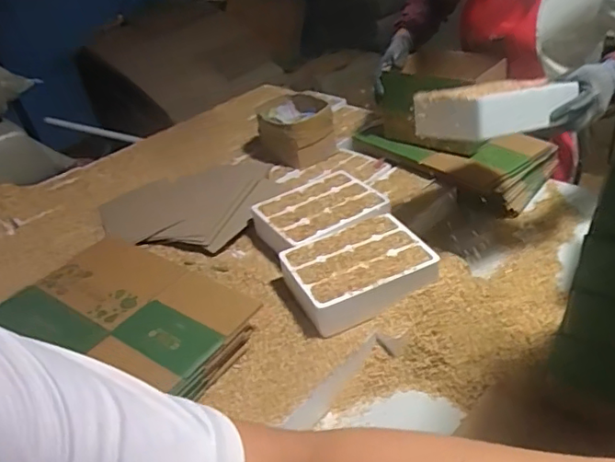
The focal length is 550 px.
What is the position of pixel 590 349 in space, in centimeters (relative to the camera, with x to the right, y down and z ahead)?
(37.5, 15.7, 70.7)

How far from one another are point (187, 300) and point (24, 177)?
0.919m

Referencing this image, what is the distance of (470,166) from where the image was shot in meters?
1.292

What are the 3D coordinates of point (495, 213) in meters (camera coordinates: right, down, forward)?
(0.444, -0.040, 1.272)

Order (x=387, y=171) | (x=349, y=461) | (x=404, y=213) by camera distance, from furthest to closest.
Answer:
(x=387, y=171) → (x=404, y=213) → (x=349, y=461)

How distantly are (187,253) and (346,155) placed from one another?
527 millimetres

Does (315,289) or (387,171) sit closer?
(315,289)

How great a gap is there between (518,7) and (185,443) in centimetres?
130.3

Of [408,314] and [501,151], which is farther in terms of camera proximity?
[501,151]

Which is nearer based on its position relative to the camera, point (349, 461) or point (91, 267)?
point (349, 461)

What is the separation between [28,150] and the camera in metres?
1.600

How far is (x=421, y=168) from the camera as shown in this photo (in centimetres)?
136.7

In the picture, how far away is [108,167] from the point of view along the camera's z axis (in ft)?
5.377

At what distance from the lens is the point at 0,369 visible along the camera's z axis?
0.240m

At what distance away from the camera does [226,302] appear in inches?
37.57

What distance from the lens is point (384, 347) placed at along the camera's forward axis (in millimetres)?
953

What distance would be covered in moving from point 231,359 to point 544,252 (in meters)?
0.697

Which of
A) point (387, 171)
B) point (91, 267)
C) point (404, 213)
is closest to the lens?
point (91, 267)

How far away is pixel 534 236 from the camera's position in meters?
1.206

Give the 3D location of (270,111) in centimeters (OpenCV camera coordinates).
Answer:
(-10.4, -33.9, 156.4)

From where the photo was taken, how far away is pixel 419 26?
1576 millimetres

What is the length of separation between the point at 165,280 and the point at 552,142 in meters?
1.043

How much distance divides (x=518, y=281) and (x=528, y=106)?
0.344 m
